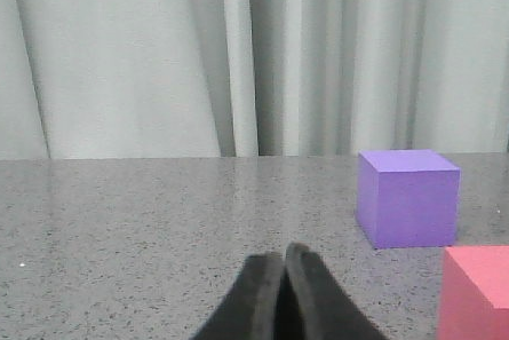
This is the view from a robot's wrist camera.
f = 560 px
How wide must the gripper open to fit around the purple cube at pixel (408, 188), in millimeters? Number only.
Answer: 79
